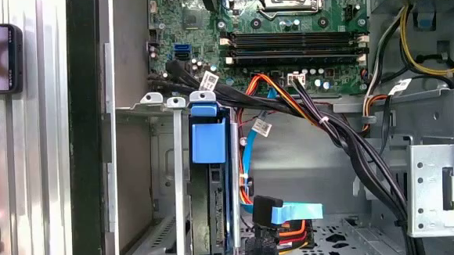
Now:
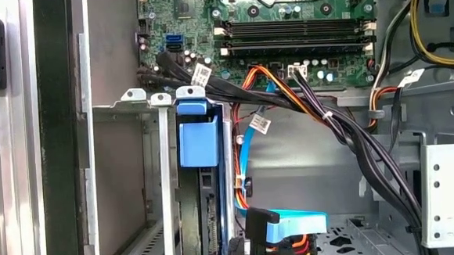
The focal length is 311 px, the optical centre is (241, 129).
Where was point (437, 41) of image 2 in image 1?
[425, 53]
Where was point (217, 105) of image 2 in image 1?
[225, 109]
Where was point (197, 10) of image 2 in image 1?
[204, 22]
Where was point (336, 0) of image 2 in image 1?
[333, 14]
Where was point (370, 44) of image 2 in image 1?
[363, 55]
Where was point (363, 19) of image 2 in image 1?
[357, 32]
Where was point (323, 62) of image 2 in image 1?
[320, 71]
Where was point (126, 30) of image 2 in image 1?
[138, 39]
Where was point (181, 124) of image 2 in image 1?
[193, 125]
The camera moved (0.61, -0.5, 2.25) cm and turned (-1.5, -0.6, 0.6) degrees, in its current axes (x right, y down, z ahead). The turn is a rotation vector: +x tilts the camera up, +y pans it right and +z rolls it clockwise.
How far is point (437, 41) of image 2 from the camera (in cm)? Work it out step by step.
Same point in image 1: (425, 53)
Lens distortion: small
With the camera's turn undone = (425, 53) rotated by (1.5, 0.6, -0.6) degrees = (430, 42)
Shift in x = 430 - 437 = -7 px, too small to triangulate
Estimated depth ~ 32.6 cm
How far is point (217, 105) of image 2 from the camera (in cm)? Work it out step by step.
Same point in image 1: (225, 109)
Lens distortion: small
With the camera's turn undone = (225, 109) rotated by (1.5, 0.6, -0.6) degrees = (228, 101)
Shift in x = 228 - 217 = 11 px
Pixels from centre = 228 - 241 = -13 px
Depth = (focal length * move right - pixels from centre * move ahead) / shift = (311 * 0.61 - (-13) * 2.25) / 11 = (189.71 - (-29.25)) / 11 = 218.96 / 11 = 19.9 cm
